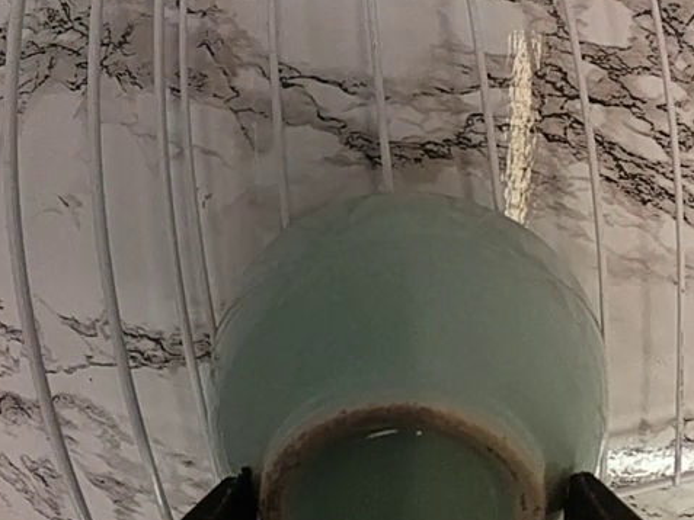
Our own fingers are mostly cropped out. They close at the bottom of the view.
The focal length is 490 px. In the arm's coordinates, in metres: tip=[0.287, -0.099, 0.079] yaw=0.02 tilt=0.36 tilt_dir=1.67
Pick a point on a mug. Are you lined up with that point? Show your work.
Mug: pixel (412, 400)
Spot straight below the gripper: (408, 503)
Gap right in the picture ~ 0.002 m
Gap up in the picture ~ 0.029 m
Picture right, in the arm's axes = (cos(yaw), sin(yaw)) = (cos(0.02), sin(0.02)) = (1.000, 0.020)
Picture up, in the arm's axes = (-sin(yaw), cos(yaw)) = (-0.020, 1.000)
Move = gap right * picture right + gap up * picture up = 0.002 * (1.000, 0.020) + 0.029 * (-0.020, 1.000) = (0.001, 0.029) m
New position = tip + move = (0.287, -0.099) + (0.001, 0.029) = (0.288, -0.070) m
Distance to move = sqrt(0.001**2 + 0.029**2) = 0.029 m
Lined up (within 0.02 m)? 0.029 >= 0.02, so no
